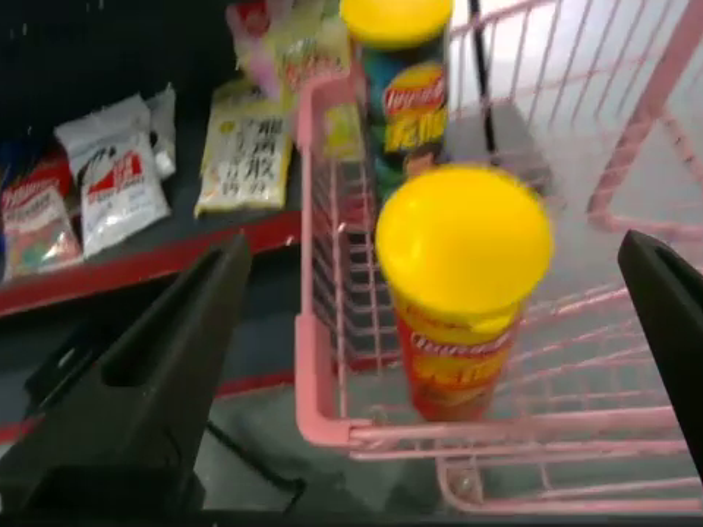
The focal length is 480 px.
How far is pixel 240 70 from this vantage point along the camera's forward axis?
78.8 cm

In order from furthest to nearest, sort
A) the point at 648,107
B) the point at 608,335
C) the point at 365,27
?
the point at 608,335 > the point at 648,107 > the point at 365,27

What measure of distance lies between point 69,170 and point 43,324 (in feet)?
2.052

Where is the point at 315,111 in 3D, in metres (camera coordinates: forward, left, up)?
(0.402, 0.030, 0.124)

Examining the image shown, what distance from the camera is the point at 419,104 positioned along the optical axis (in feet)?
1.028

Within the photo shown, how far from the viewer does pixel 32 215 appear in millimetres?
742

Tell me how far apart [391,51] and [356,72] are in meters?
0.034

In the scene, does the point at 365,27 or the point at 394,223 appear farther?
the point at 365,27

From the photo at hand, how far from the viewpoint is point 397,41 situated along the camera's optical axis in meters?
0.271

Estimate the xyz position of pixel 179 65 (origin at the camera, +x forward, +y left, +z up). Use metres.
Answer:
(0.783, 0.270, 0.312)

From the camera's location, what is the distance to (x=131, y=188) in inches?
27.82

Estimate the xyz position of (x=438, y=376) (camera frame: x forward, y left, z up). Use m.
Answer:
(0.238, -0.043, -0.057)

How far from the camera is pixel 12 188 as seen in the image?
774mm

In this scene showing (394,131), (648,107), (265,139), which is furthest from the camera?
(265,139)

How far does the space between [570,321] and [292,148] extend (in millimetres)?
611

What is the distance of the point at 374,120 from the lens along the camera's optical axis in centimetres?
32.4

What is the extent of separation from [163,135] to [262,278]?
16.31 inches

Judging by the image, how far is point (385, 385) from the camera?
100.6 cm

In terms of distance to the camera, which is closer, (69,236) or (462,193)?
(462,193)

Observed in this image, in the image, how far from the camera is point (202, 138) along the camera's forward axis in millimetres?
763

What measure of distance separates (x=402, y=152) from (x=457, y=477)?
2.078 ft

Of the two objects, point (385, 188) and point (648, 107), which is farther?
point (648, 107)

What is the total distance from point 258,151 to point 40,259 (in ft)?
1.158
